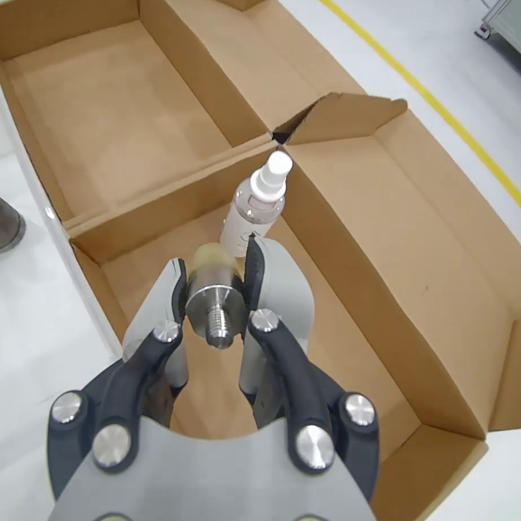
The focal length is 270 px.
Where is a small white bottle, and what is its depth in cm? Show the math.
Pixel: (258, 201)
Endpoints: (237, 188), (276, 218)
Apparent span = sqrt((276 - 237)**2 + (218 - 188)**2) = 49 px
True span ~ 3.8 cm
Depth = focal length * true span / apparent span = 270 * 3.8 / 49 = 20.9 cm
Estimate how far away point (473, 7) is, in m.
2.164
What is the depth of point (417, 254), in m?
0.279
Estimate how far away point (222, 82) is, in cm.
29.7
